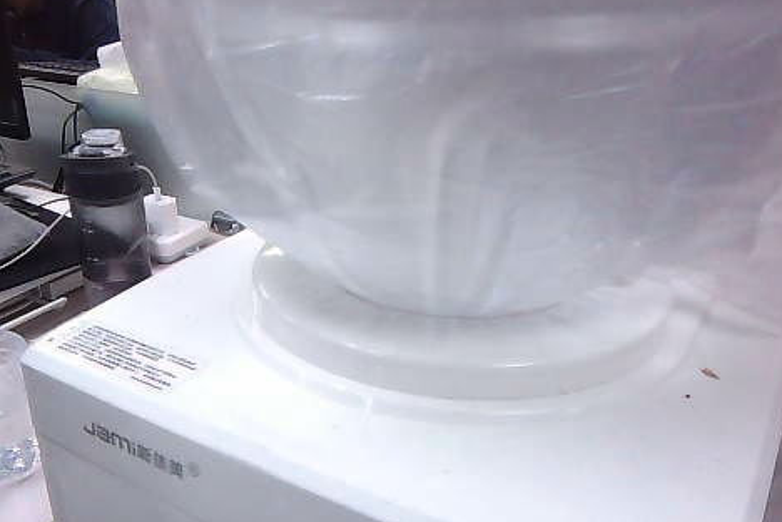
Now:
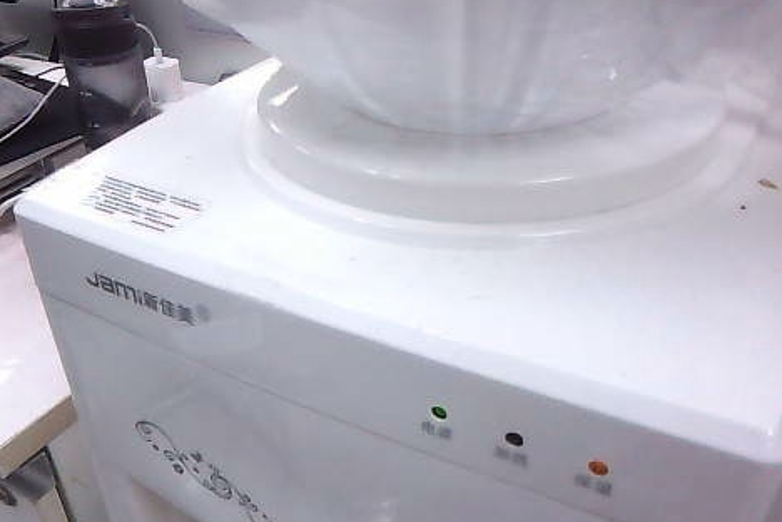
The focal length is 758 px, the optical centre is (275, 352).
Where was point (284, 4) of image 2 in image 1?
[282, 209]
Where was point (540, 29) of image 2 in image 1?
[502, 245]
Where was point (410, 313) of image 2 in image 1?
[386, 485]
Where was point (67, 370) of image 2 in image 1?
[54, 504]
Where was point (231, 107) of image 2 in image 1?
[227, 271]
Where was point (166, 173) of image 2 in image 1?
[164, 330]
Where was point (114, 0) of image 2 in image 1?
[121, 150]
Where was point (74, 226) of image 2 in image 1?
[76, 379]
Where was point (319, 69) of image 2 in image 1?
[310, 258]
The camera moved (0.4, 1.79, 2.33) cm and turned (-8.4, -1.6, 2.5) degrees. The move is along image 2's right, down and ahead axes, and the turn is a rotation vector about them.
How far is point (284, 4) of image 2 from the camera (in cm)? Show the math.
In image 1: (282, 209)
Lens distortion: small
Without the rotation = (282, 209) rotated by (8.4, 1.6, -2.5) degrees = (295, 89)
Disparity in y = 89 - 4 = 85 px
Pixels from centre = 89 - 352 = -263 px
Depth = (focal length * move down - pixels from centre * move ahead) / disparity = (758 * 1.79 - (-263) * 2.33) / 85 = (1356.82 - (-612.79)) / 85 = 1969.61 / 85 = 23.2 cm
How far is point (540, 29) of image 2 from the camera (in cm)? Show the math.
In image 1: (502, 245)
Lens distortion: small
Without the rotation = (502, 245) rotated by (8.4, 1.6, -2.5) degrees = (526, 116)
Disparity in y = 116 - 29 = 87 px
Pixels from centre = 116 - 352 = -236 px
Depth = (focal length * move down - pixels from centre * move ahead) / disparity = (758 * 1.79 - (-236) * 2.33) / 87 = (1356.82 - (-549.88)) / 87 = 1906.7 / 87 = 21.9 cm
